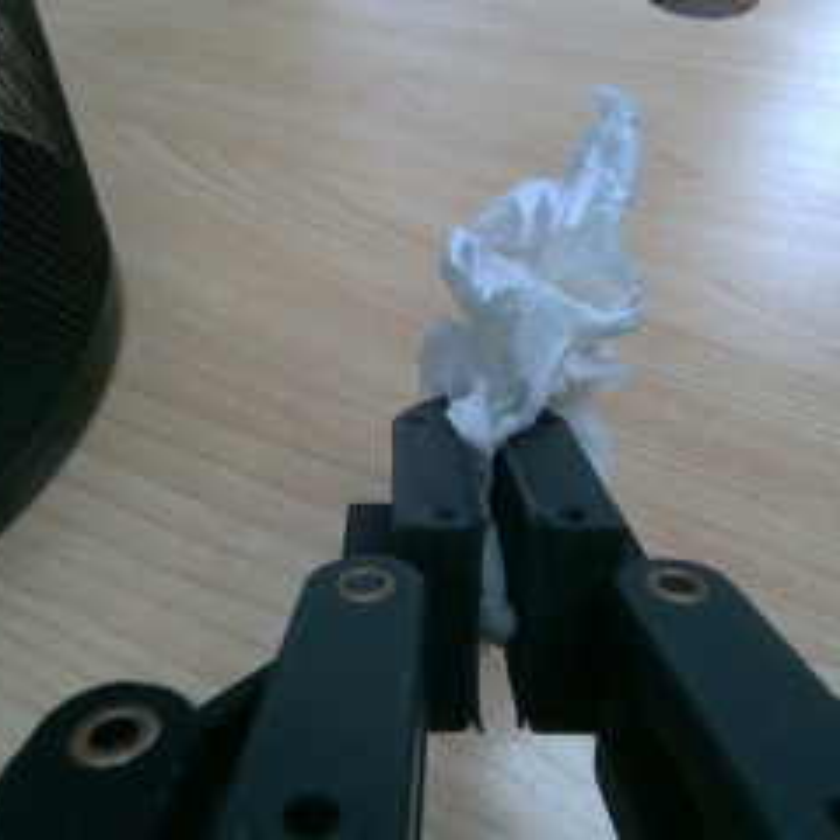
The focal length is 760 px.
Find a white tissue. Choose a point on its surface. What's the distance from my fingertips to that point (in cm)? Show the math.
Where the fingertips would meet: at (468, 463), depth ≈ 11.2 cm
White tissue: at (540, 271), depth ≈ 11.8 cm
Ahead = object depth − fingertip depth = 11.8 − 11.2 = 0.6 cm
Right of the fingertips ≈ 1.2 cm
Down from the fingertips ≈ -2.9 cm
Distance = √(ahead² + right² + down²) = √(0.6² + 1.2² + (-2.9)²) = 3.2 cm
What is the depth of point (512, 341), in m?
0.104
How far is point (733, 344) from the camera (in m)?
0.203
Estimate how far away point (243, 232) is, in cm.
23.8
